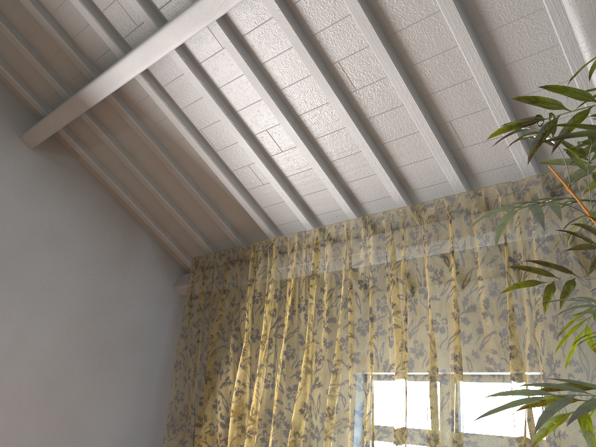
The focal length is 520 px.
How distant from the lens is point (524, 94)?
2758 millimetres

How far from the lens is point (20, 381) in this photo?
4129 millimetres

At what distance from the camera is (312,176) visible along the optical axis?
3797 mm

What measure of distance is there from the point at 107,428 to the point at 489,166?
386 centimetres

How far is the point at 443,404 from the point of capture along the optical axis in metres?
10.5

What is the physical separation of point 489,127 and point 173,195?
110 inches

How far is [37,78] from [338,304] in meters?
9.38

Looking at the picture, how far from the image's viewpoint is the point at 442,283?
11.3m

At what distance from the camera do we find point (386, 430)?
11.3 metres

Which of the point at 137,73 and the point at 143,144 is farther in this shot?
the point at 143,144

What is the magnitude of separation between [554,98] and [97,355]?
4.12 m

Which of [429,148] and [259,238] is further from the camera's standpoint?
[259,238]

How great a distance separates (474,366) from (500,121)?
869 cm

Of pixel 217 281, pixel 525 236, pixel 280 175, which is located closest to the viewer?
pixel 280 175

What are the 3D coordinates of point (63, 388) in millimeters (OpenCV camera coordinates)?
(-1981, 1395, 4365)

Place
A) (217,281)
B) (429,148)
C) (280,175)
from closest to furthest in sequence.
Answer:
(429,148)
(280,175)
(217,281)

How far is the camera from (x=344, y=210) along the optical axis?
3.82m

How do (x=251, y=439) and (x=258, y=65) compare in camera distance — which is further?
(x=251, y=439)

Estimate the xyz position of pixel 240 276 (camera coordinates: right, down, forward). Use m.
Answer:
(-1.63, 1.50, 14.69)

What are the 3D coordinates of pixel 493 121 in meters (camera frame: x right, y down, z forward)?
(1.11, -0.58, 2.94)

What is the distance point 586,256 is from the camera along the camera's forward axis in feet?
30.9

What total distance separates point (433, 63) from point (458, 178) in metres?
0.76

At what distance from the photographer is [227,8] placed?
279 cm
